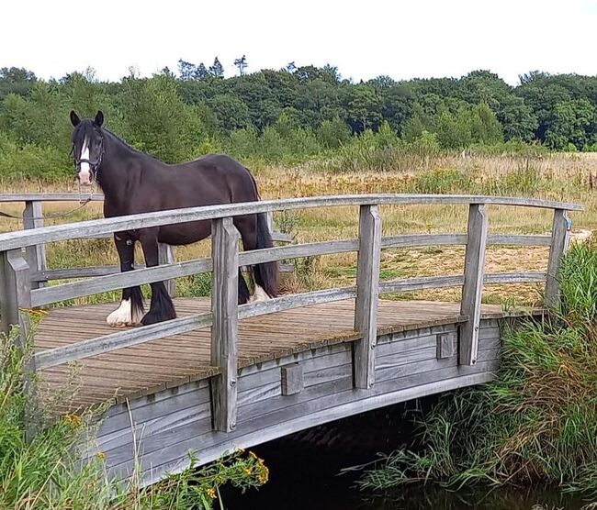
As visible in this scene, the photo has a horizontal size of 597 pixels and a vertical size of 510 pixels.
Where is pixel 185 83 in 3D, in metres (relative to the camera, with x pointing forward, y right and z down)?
(61.19, -8.88, -13.52)

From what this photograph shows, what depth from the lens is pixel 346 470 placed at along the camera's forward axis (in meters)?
6.27

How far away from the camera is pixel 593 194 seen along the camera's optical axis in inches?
625

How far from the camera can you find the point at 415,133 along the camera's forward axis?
1713 inches

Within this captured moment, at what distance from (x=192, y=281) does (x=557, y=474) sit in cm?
504

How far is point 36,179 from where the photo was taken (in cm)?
2486

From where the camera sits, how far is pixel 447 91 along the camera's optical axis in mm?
68688

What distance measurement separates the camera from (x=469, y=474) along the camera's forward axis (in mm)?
5910

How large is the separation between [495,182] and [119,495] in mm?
14802

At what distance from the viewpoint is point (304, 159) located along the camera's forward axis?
2933 centimetres

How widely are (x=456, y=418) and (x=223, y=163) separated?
2810 millimetres

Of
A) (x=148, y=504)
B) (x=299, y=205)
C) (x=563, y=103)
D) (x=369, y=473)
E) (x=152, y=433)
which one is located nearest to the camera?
(x=148, y=504)

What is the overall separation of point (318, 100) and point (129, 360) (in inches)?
2480

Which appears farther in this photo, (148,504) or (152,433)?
(152,433)

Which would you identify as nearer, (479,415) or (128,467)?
(128,467)

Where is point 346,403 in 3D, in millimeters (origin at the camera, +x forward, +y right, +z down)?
(5160, 321, 988)

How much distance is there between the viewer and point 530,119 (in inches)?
2436

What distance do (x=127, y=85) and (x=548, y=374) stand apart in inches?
837

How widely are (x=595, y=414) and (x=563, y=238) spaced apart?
59.8 inches

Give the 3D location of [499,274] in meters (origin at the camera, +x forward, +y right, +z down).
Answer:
(6.30, 1.63, 0.16)

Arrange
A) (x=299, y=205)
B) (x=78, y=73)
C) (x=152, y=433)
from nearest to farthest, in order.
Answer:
1. (x=152, y=433)
2. (x=299, y=205)
3. (x=78, y=73)

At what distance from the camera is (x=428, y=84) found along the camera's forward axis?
229ft

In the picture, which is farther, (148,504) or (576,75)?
(576,75)
